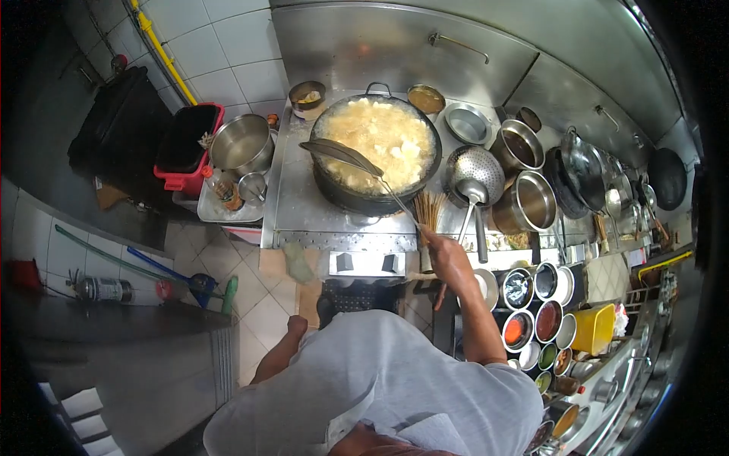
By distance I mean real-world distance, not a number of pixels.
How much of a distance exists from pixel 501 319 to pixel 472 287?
0.47 m

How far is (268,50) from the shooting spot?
78.3cm

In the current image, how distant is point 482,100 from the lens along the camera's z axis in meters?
1.03

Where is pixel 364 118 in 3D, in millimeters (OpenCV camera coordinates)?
(34, -340, 761)

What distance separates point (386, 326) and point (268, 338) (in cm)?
120.0

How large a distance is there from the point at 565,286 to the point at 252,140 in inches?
61.23

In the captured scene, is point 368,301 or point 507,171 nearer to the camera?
point 507,171

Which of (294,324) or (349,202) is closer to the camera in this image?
(294,324)

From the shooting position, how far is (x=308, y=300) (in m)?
1.37

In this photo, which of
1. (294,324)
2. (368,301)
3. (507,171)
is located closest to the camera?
(294,324)

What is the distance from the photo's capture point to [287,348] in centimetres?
55.7

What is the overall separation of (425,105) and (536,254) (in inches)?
31.32

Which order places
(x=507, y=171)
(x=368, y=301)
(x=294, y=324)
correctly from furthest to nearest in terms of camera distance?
(x=368, y=301), (x=507, y=171), (x=294, y=324)

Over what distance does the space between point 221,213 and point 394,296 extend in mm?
1081

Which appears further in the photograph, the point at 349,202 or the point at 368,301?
the point at 368,301

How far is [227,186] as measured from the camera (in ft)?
2.41

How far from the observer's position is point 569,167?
79.9 cm

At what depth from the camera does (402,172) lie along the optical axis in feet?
2.36

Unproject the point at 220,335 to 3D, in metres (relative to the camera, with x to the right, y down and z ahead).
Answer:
(-0.734, 0.648, 0.996)

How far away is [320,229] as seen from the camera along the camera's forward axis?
827mm

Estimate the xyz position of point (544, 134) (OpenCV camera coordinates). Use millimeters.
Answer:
(1222, -526, 1054)

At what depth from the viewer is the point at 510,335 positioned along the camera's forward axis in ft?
2.03

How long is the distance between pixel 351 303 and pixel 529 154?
126.1 centimetres
